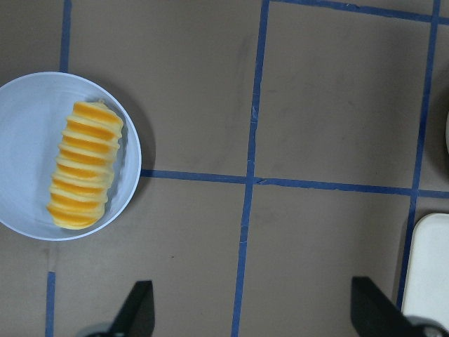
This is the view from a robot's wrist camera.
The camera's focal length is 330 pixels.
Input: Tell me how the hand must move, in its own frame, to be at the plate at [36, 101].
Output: left by 246 mm; up by 113 mm; forward by 255 mm
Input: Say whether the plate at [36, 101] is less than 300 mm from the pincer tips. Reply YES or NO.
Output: NO
